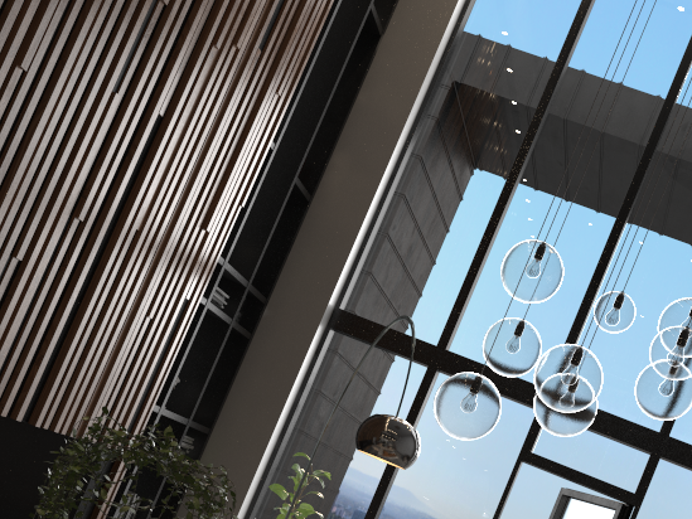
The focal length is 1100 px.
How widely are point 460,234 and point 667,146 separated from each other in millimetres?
1643

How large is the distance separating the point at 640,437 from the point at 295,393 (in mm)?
2506

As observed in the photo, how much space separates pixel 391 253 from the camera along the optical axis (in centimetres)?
838

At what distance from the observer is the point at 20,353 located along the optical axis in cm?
515

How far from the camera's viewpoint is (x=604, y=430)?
7.56 metres

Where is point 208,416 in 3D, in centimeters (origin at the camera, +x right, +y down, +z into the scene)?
(-99, 113, 799)

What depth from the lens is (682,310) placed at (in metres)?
3.95

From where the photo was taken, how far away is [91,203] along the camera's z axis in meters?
5.30

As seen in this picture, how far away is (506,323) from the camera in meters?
4.37

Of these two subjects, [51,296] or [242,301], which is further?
[242,301]

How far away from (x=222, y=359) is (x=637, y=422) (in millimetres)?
3017

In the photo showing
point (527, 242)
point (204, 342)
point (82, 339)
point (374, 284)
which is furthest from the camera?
point (374, 284)

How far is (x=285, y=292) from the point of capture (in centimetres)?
818

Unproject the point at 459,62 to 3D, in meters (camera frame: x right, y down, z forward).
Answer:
(0.87, -1.47, 8.72)

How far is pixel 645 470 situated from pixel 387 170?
288 cm

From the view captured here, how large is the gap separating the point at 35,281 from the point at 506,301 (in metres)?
3.96

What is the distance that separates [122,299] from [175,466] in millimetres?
3905

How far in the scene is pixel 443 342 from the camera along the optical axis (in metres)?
7.99

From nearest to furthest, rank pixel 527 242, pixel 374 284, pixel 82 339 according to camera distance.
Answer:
pixel 527 242 → pixel 82 339 → pixel 374 284

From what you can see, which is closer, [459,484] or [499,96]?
[459,484]

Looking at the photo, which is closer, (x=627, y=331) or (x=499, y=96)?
(x=627, y=331)

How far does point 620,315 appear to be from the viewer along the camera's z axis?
428cm

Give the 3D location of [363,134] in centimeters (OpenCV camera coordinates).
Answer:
(14, -90, 841)
